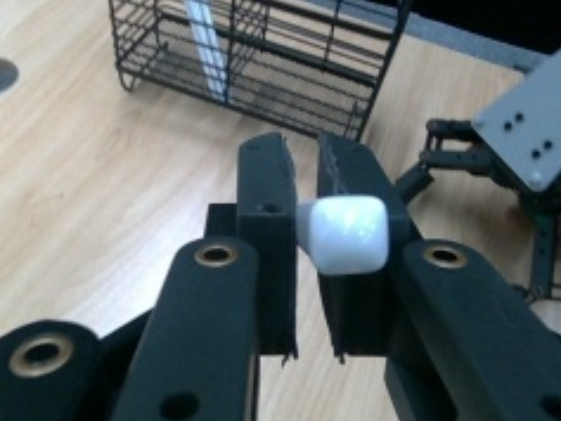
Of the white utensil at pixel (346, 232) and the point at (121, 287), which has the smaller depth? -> The white utensil at pixel (346, 232).
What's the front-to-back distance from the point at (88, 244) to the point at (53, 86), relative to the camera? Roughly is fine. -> Around 3 inches.
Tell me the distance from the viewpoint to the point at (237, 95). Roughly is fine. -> Around 17 inches.
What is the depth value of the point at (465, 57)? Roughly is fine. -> Around 20 inches.
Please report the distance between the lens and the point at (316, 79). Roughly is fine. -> Around 18 inches.
